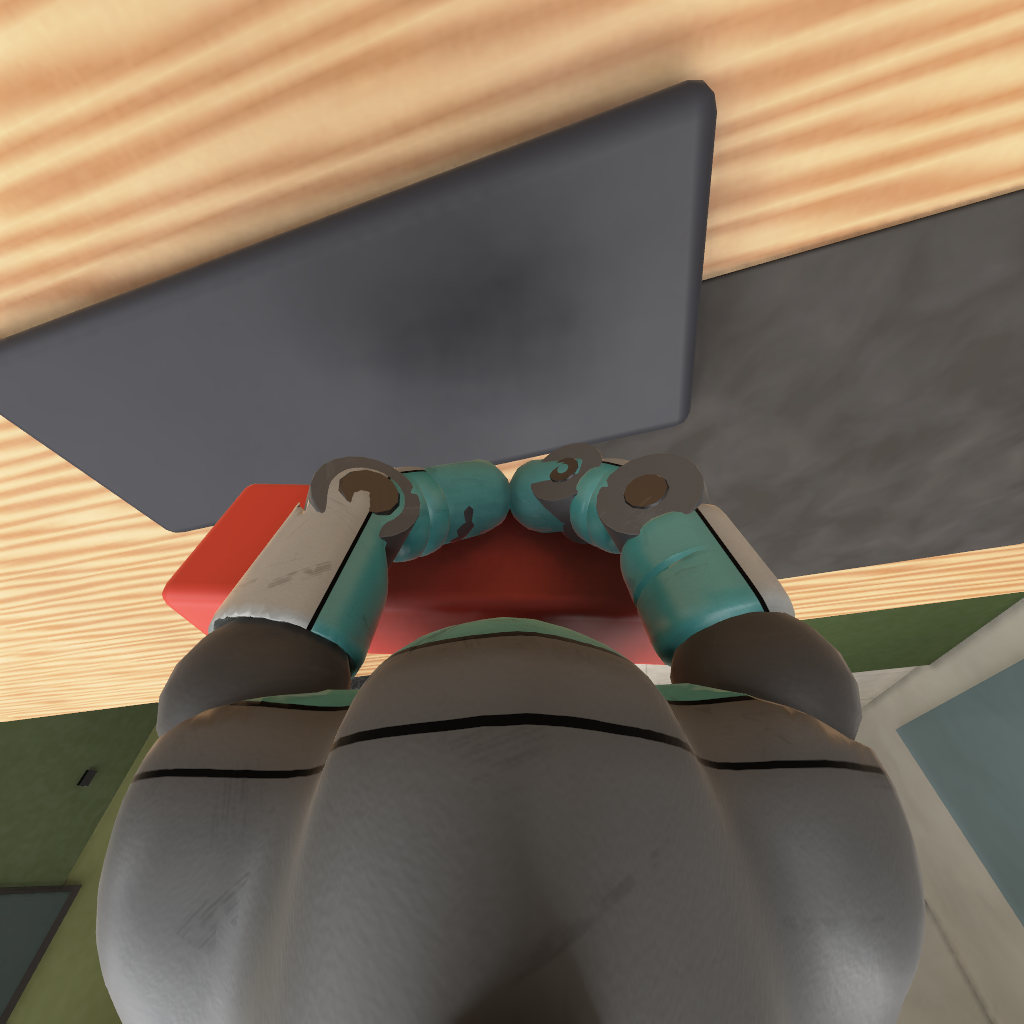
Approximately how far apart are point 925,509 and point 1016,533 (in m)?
0.11

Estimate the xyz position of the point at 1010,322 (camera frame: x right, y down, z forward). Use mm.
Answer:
(264, -100, 197)

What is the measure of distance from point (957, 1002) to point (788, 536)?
4.99m

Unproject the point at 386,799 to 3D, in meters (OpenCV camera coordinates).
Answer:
(-0.009, 0.021, 0.026)

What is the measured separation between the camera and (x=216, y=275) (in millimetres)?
159

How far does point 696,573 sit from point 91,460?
13.27 inches

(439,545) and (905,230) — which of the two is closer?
(439,545)

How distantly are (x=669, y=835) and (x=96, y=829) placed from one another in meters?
4.07

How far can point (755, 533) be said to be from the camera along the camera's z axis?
1.047 feet

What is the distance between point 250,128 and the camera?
0.471 ft

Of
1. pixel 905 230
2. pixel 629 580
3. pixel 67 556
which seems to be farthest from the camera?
pixel 67 556

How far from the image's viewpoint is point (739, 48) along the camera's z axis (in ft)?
0.43

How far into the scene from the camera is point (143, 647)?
0.47 metres

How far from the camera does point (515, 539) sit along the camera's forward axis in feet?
0.37

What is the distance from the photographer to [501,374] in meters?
0.19

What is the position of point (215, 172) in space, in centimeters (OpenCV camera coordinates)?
(-12.2, -13.9, 15.2)

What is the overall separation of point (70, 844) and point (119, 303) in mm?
3851

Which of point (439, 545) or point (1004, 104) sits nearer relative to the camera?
point (439, 545)

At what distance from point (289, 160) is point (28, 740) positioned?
3.69 meters

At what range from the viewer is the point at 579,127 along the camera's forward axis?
0.13 meters

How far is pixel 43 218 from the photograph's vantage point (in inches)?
6.37

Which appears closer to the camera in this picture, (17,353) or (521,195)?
(521,195)

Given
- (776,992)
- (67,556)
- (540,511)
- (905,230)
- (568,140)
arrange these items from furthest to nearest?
(67,556)
(905,230)
(568,140)
(540,511)
(776,992)
